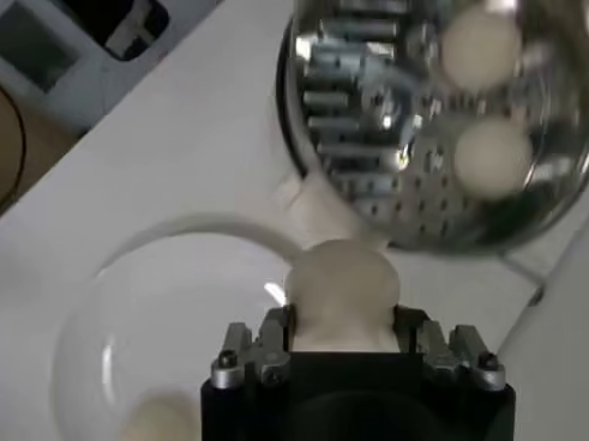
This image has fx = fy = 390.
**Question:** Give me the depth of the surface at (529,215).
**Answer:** That's 13.8 inches.

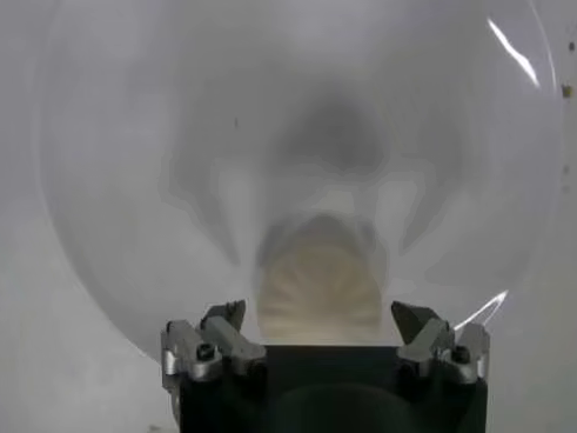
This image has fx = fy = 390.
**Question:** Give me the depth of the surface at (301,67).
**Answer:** That's 9.4 inches.

